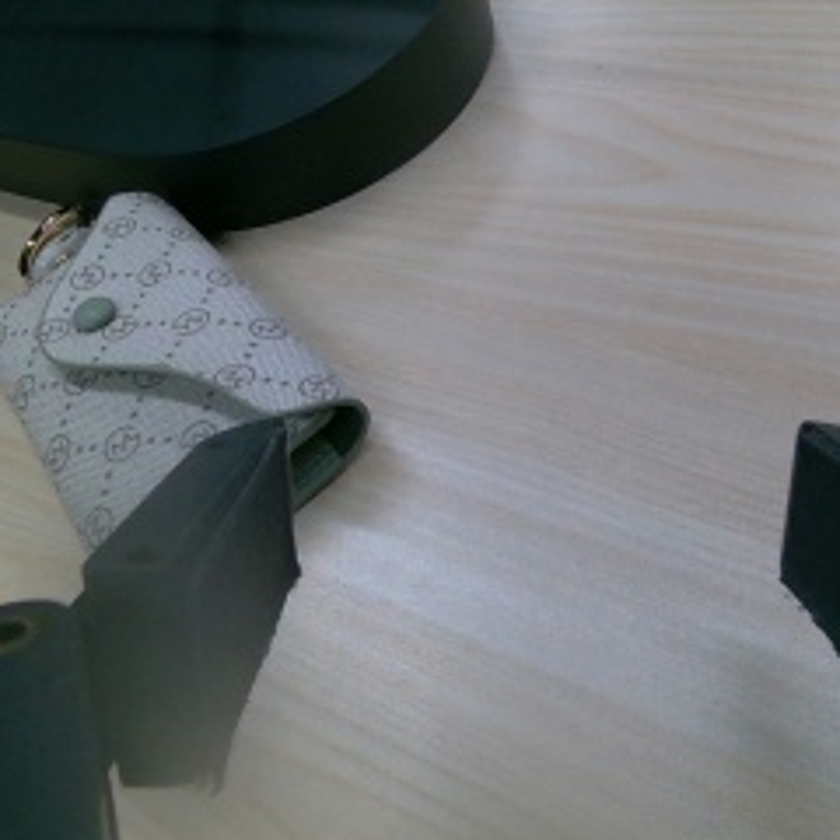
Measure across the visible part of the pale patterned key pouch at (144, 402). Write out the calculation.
Actual span ~ 6.0 cm
Edges: (58, 487), (254, 297)
Span in pixels = sqrt((254 - 58)**2 + (487 - 297)**2) = 273 px
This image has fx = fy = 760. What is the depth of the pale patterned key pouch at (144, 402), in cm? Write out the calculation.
Depth = focal length * actual span / span in pixels = 760 * 6.0 / 273 = 16.7 cm
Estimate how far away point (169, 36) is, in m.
0.30
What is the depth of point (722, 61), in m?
0.22
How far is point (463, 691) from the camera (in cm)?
14.4
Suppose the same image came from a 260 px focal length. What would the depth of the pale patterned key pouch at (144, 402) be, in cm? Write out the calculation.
Depth = focal length * actual span / span in pixels = 260 * 6.0 / 273 = 5.7 cm
